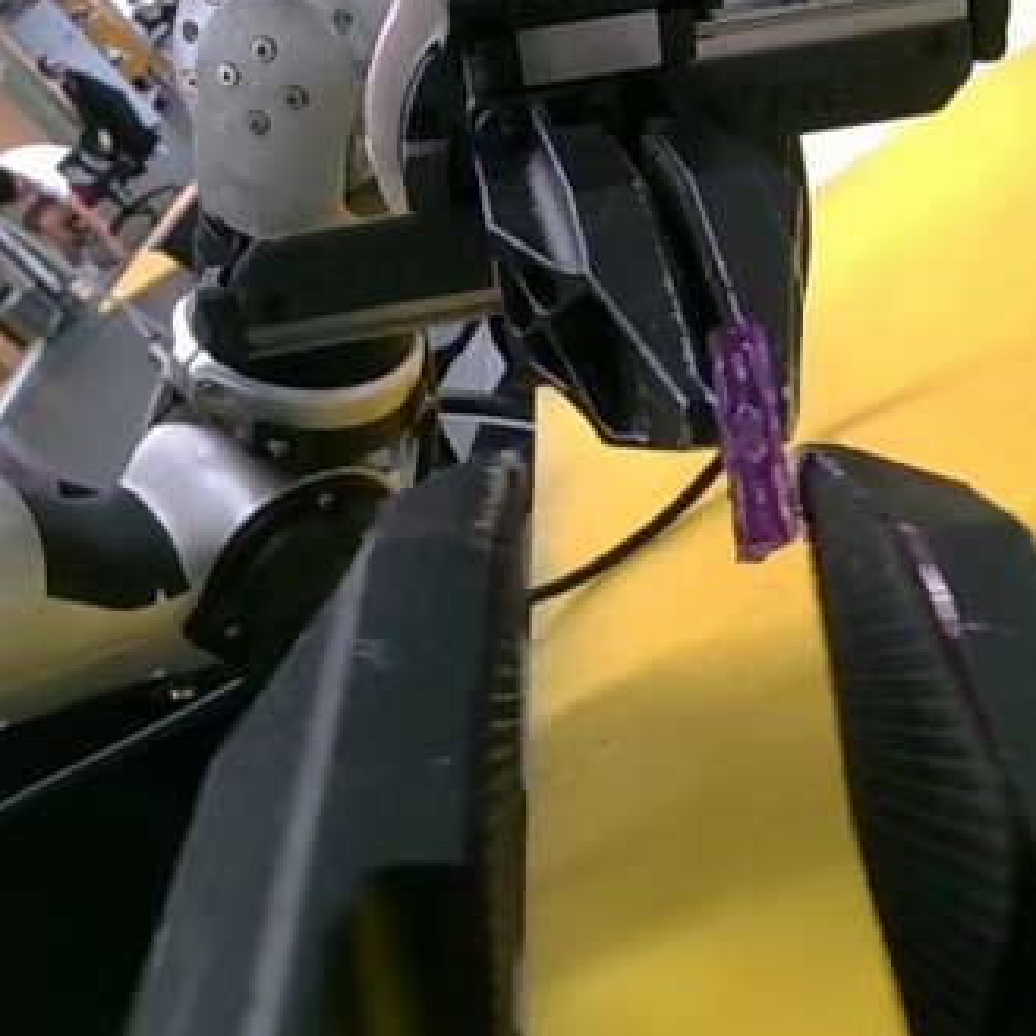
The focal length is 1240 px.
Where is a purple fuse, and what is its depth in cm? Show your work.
Location: (744, 363)
Edges: (739, 322), (768, 553)
Span in the image = √((768 − 739)² + (553 − 322)²) = 233 px
True span ≈ 1.9 cm
Distance from the camera = focal length × true span / span in the image = 1240 × 1.9 / 233 = 10.1 cm
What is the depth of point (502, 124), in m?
0.160
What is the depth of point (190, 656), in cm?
35.4
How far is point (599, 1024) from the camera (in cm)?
29.2
